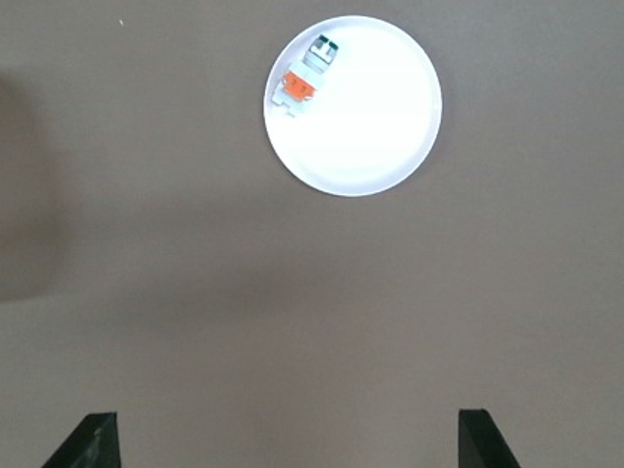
What distance separates point [157, 231] from the camera, in centimeters? A rough figure will do. 65 cm.
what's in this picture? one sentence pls A round white plate with a small grey, white and orange part near its edge sits on a plain brownish-grey surface, with two dark gripper tips at the bottom of the frame.
distance from camera to point [352, 362], in centimeters? A rough figure will do. 67 cm.
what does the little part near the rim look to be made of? mostly plastic, by the look of it
What depth does the camera see the white plate at [376, 136] at, in centimeters? A rough figure will do. 61 cm.
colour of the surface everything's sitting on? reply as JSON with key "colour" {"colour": "brownish grey"}
does point [55, 443] sit further than 50 cm away from the lens
(yes/no) Yes.
